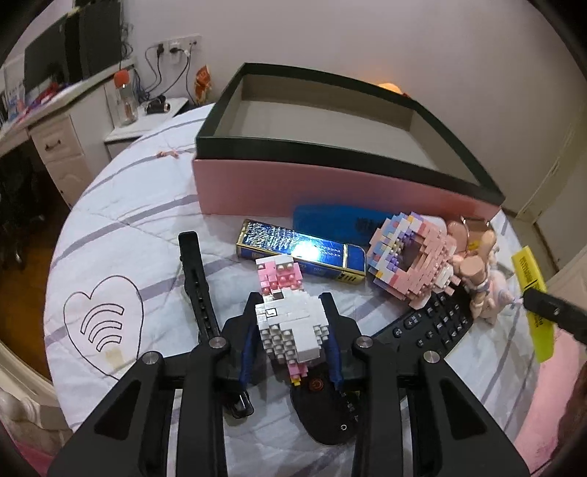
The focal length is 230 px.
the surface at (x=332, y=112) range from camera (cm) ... 28.5
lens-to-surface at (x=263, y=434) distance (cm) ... 7.8
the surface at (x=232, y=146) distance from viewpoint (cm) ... 11.4
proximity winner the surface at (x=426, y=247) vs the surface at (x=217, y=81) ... surface at (x=426, y=247)
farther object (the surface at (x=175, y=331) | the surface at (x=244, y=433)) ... surface at (x=175, y=331)
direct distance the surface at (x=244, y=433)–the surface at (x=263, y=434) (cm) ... 0.9
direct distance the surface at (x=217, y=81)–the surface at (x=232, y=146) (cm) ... 110.1
